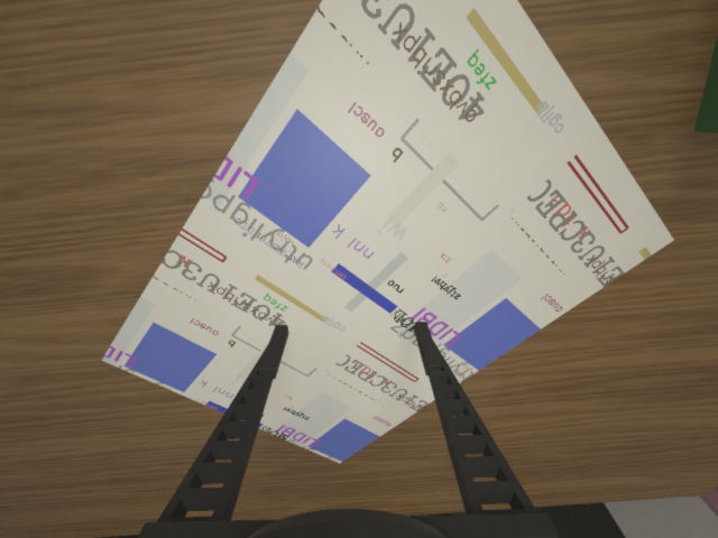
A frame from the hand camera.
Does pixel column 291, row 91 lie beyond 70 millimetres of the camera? yes
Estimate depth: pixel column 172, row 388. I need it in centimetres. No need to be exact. 22 centimetres
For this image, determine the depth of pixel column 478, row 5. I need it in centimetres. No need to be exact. 11 centimetres
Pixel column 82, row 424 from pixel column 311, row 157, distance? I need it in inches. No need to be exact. 11 inches
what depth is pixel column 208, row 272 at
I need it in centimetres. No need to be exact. 17 centimetres
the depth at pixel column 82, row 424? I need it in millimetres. 234 millimetres
